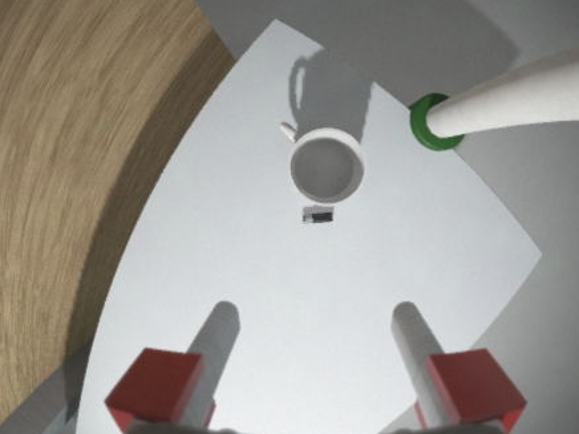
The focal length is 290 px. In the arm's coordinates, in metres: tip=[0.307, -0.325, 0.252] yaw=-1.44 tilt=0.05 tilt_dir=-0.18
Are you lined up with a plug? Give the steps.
Plug: pixel (318, 218)
Spot straight below the gripper: (312, 218)
Gap right in the picture ≈ 0.008 m
Gap up in the picture ≈ 0.000 m
Picture right, in the arm's axes = (cos(yaw), sin(yaw)) = (cos(-1.44), sin(-1.44)) = (0.130, -0.991)
Picture up, in the arm's axes = (-sin(yaw), cos(yaw)) = (0.991, 0.130)
Move = gap right * picture right + gap up * picture up = 0.008 * (0.130, -0.991) + 0.000 * (0.991, 0.130) = (0.001, -0.008) m
Target = tip + move = (0.307, -0.325) + (0.001, -0.008) = (0.308, -0.333) m
Distance to move = sqrt(0.001^2 + (-0.008)^2) = 0.008 m
Lined up (within 0.02 m)? 0.008 < 0.02, so yes
